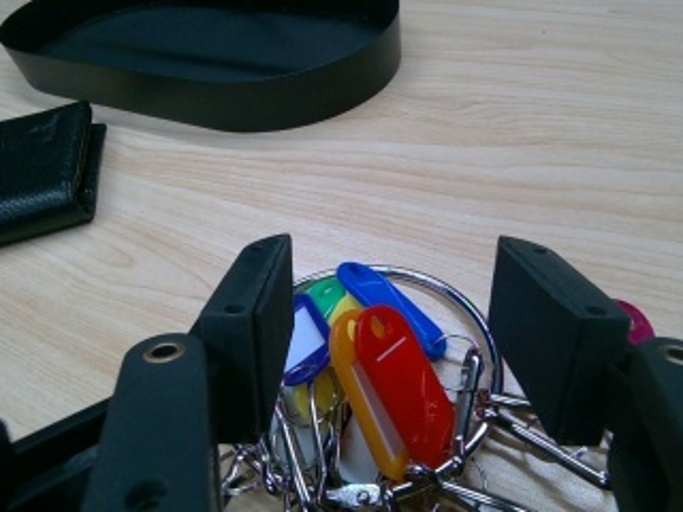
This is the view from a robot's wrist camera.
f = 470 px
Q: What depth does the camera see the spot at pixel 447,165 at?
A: 214 millimetres
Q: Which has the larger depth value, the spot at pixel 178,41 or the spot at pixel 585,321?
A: the spot at pixel 178,41
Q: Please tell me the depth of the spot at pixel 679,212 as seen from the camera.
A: 177 millimetres
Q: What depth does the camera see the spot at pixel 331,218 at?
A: 200 millimetres
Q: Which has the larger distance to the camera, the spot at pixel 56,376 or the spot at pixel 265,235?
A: the spot at pixel 265,235
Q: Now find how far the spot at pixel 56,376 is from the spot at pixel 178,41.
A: 269 millimetres
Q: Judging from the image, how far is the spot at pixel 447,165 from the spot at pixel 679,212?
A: 95 millimetres
